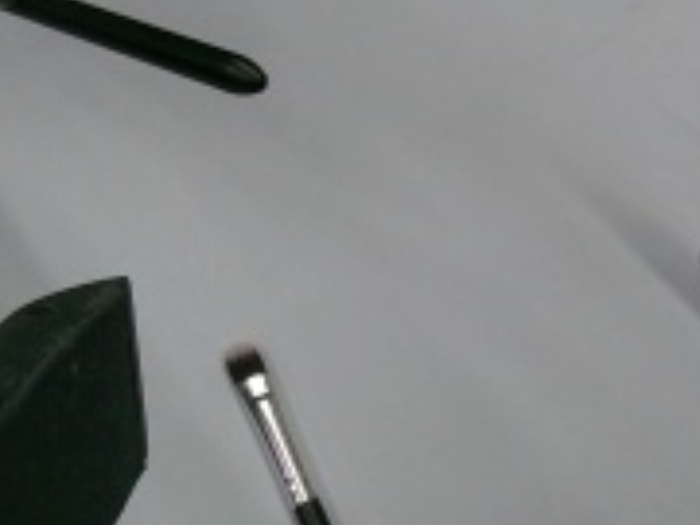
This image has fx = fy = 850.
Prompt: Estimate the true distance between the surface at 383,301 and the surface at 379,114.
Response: About 82 millimetres

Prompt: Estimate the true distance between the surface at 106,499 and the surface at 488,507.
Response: About 156 millimetres

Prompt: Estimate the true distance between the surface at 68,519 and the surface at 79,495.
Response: About 3 millimetres

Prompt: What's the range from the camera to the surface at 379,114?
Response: About 310 millimetres

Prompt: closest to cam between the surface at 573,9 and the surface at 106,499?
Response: The surface at 106,499

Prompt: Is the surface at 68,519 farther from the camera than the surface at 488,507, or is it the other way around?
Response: The surface at 488,507

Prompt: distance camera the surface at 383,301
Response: About 263 millimetres

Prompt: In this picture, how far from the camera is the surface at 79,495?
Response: About 83 millimetres

